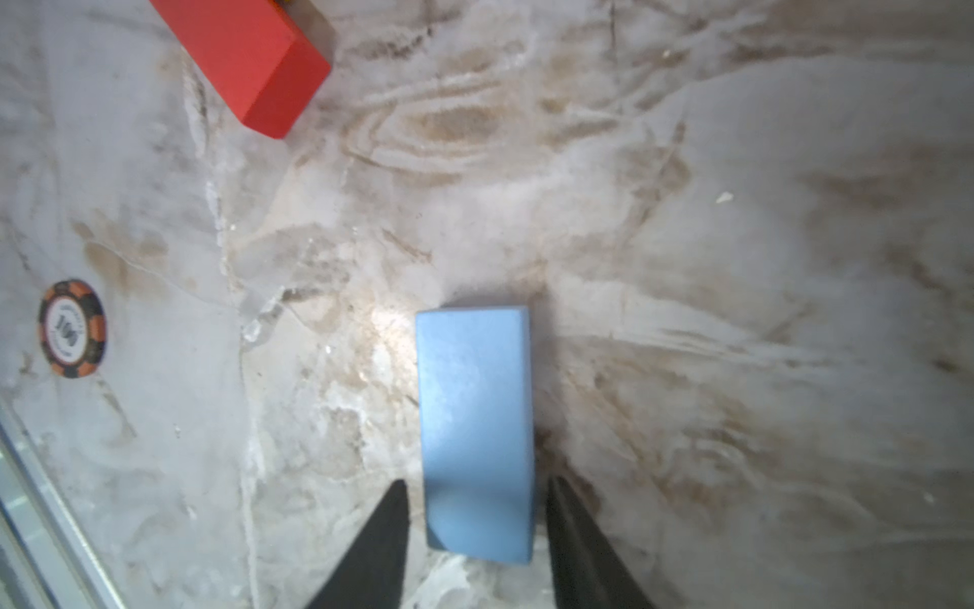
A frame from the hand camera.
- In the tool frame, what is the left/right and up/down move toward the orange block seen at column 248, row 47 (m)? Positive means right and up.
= (-0.07, 0.11)
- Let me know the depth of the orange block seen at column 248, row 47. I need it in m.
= 0.10
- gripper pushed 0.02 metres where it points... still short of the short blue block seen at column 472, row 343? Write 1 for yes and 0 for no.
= 0
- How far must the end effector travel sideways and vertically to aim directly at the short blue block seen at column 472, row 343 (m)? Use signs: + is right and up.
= (0.00, 0.04)
